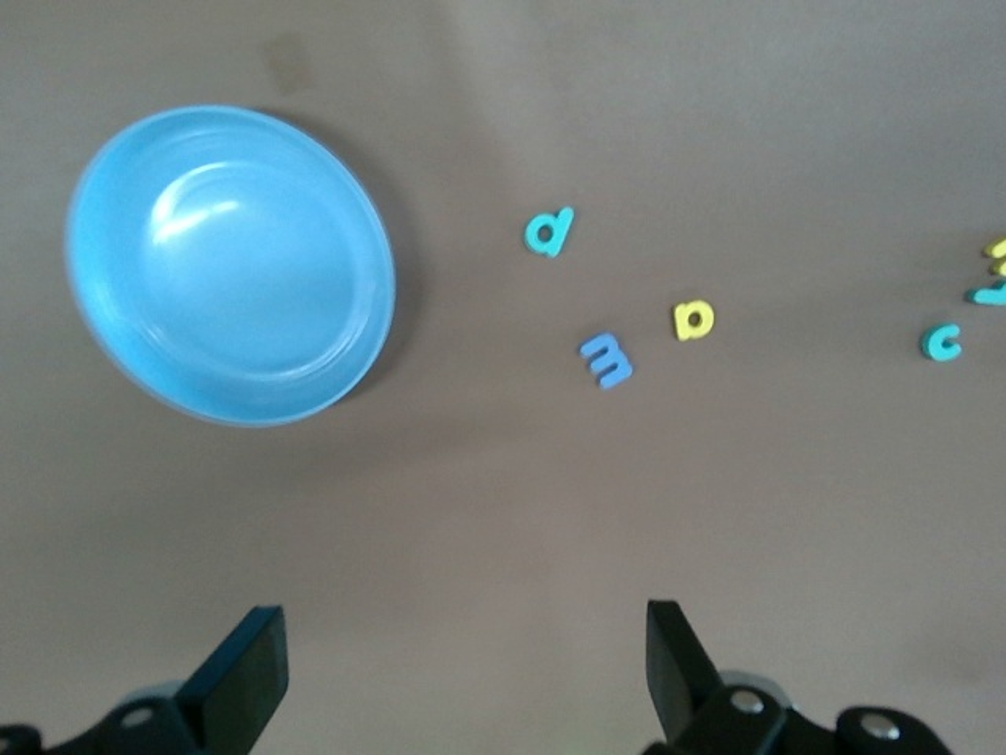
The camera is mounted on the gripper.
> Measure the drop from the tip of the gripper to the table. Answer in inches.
10.7
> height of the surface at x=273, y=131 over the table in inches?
0.7
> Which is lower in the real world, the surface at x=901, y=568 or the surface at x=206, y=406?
surface at x=901, y=568
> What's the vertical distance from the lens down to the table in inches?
15.9
